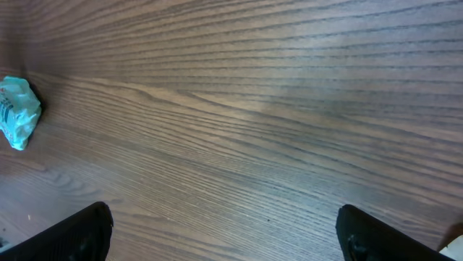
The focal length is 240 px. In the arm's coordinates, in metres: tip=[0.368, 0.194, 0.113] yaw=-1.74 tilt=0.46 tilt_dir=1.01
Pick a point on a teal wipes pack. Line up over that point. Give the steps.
Teal wipes pack: pixel (19, 104)
Where the gripper would land: (288, 138)
Offset right in the picture ≈ -0.383 m
Offset up in the picture ≈ 0.006 m
Picture right, in the arm's axes = (cos(yaw), sin(yaw)) = (cos(-1.74), sin(-1.74)) = (-0.168, -0.986)
Picture up, in the arm's axes = (-sin(yaw), cos(yaw)) = (0.986, -0.168)
Move = offset right × picture right + offset up × picture up = -0.383 × (-0.168, -0.986) + 0.006 × (0.986, -0.168) = (0.070, 0.377) m
Target = tip + move = (0.368, 0.194) + (0.070, 0.377) = (0.438, 0.571) m
Length of the move = √(0.070² + 0.377²) = 0.383 m
Lined up to begin with (within 0.02 m)? 0.383 ≥ 0.02, so no
